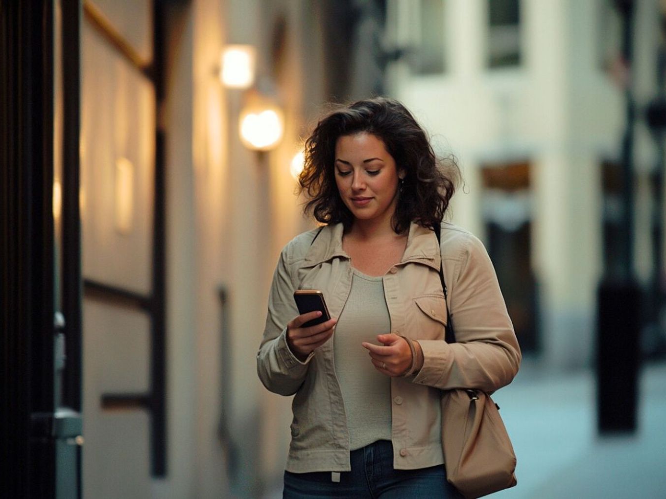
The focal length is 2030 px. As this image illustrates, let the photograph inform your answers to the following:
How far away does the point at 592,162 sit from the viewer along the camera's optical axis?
43.9 metres

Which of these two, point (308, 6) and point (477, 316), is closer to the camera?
point (477, 316)

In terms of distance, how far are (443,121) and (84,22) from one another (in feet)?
124

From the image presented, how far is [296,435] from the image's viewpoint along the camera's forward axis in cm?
565

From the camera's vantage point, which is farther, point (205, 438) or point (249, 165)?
point (249, 165)

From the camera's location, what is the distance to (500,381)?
5.49 m

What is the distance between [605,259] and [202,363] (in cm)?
3467

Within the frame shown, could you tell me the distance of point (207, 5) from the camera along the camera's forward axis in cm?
1215

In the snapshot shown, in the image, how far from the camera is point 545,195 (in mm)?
43683

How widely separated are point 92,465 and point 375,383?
3226mm

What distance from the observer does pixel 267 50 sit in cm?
1515

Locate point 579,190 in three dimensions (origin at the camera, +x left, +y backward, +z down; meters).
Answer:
(-5.31, -43.65, -1.27)

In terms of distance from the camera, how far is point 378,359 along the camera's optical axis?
512 centimetres

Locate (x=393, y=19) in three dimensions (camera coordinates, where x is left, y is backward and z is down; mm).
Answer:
(-922, -30674, -3479)

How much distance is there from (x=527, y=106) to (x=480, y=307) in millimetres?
38925

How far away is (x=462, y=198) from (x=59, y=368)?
39071 millimetres

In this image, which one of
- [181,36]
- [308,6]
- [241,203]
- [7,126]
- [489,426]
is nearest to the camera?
[489,426]

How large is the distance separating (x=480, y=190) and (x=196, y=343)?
3393cm

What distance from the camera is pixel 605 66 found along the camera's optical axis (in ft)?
150

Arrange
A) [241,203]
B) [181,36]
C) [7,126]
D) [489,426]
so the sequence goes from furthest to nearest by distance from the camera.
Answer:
1. [241,203]
2. [181,36]
3. [7,126]
4. [489,426]

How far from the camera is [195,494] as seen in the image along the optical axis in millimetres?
11334

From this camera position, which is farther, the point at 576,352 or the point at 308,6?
the point at 576,352

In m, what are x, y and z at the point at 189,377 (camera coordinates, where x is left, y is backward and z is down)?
(0.79, -11.19, 0.71)
